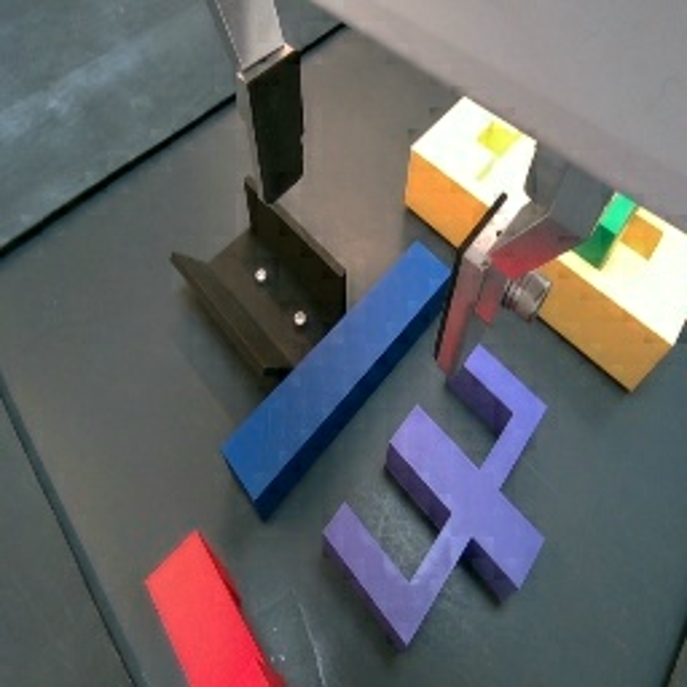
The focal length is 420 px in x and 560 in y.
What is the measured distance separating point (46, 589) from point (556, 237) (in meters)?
0.302

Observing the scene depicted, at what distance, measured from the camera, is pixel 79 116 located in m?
0.416

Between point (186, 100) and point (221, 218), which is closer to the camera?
point (221, 218)

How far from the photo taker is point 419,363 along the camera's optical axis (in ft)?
1.117

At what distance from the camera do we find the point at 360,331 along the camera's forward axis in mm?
310

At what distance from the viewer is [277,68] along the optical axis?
14.6 cm

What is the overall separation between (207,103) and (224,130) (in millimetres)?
33

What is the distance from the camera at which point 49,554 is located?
10.34 inches

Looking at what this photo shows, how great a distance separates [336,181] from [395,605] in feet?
1.019

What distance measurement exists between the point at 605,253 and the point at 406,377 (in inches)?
6.28

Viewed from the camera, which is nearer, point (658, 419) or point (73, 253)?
point (658, 419)

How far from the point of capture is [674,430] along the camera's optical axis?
31.5 centimetres

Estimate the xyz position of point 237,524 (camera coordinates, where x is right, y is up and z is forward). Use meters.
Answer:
(-0.067, -0.093, 0.286)

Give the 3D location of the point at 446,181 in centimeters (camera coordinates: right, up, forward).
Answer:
(9.6, 10.5, 36.1)

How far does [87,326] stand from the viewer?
14.06 inches

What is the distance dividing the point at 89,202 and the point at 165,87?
125 mm

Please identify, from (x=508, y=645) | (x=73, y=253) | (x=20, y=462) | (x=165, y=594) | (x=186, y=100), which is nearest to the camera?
(x=165, y=594)

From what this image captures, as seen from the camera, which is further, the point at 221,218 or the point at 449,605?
the point at 221,218

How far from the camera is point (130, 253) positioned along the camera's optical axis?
15.44 inches

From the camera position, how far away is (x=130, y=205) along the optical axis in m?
0.420

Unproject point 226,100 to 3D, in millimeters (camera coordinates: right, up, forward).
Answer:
(-130, 217, 495)

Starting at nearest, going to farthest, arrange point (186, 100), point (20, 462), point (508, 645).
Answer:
point (508, 645) < point (20, 462) < point (186, 100)

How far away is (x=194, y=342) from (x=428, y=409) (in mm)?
195
